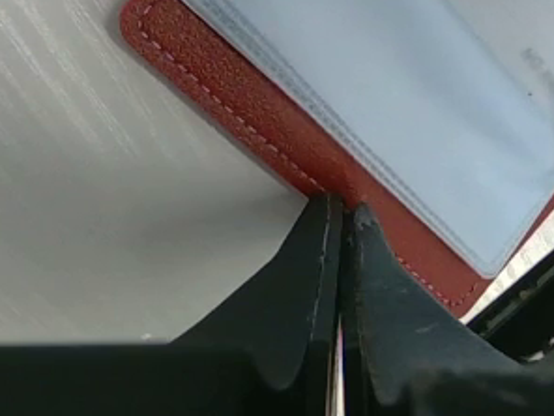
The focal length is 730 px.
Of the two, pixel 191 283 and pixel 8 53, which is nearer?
pixel 8 53

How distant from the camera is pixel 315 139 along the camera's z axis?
14.4 centimetres

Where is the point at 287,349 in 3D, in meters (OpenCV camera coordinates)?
(0.001, 0.015, 0.078)

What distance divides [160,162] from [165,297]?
2.7cm

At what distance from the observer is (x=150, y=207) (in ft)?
0.46

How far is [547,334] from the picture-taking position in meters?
0.19

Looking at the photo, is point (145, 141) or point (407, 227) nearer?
point (145, 141)

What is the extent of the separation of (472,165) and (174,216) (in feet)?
0.21

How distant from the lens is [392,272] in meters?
0.10

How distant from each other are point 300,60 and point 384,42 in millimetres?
18

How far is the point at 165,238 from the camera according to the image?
143 mm

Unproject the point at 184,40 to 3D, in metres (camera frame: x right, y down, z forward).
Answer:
(-0.016, -0.030, 0.130)

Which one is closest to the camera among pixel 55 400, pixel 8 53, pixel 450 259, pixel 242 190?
pixel 55 400

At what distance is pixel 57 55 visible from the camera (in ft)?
0.41

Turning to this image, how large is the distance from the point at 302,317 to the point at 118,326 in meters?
0.07

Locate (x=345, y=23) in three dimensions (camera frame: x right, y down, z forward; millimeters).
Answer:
(13, -35, 137)

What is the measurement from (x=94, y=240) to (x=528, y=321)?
11.1 centimetres

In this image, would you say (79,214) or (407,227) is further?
(407,227)

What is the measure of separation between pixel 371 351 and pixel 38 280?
3.17 inches

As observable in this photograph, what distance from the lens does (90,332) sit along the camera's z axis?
144mm

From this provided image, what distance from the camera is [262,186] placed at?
0.477ft

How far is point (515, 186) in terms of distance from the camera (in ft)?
0.54

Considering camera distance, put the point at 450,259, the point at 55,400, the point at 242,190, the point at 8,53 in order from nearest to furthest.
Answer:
the point at 55,400, the point at 8,53, the point at 242,190, the point at 450,259
